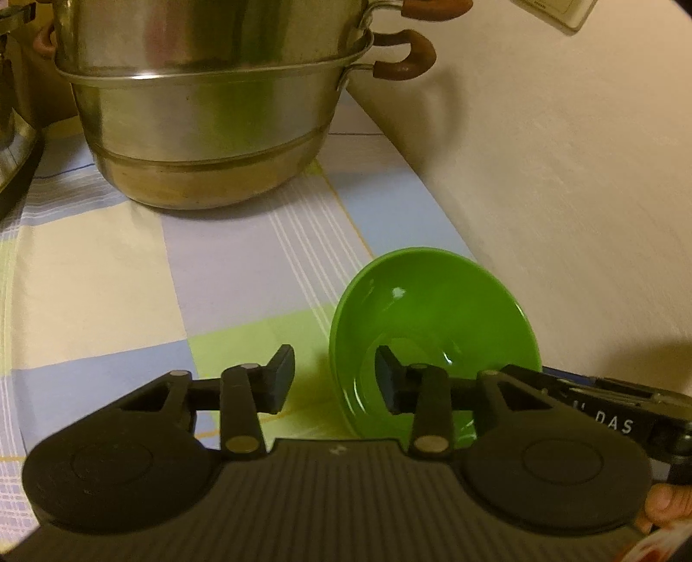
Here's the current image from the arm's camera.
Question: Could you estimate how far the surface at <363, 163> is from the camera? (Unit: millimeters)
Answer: It's 368 mm away.

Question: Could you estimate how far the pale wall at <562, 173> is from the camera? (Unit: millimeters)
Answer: It's 227 mm away.

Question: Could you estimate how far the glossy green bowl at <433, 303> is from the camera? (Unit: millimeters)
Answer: It's 227 mm away.

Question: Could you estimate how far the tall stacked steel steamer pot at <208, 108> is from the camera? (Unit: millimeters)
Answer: It's 177 mm away.

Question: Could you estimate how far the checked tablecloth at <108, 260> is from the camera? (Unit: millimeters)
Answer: It's 225 mm away.

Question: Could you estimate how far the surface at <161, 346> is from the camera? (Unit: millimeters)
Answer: It's 207 mm away.

